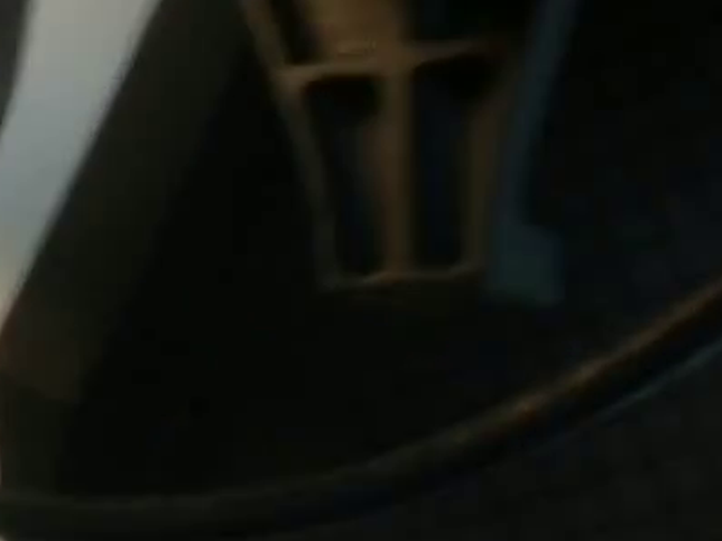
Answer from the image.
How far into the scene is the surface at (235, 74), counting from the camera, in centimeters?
It's 37.0 centimeters away.

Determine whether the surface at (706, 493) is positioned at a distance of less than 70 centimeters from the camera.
Yep.

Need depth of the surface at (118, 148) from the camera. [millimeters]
Somewhere near 370 millimeters.

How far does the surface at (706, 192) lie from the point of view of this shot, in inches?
It's 14.0 inches away.

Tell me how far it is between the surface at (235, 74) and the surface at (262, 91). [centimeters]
It comes to 0.9 centimeters.

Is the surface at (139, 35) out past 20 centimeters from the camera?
Yep.

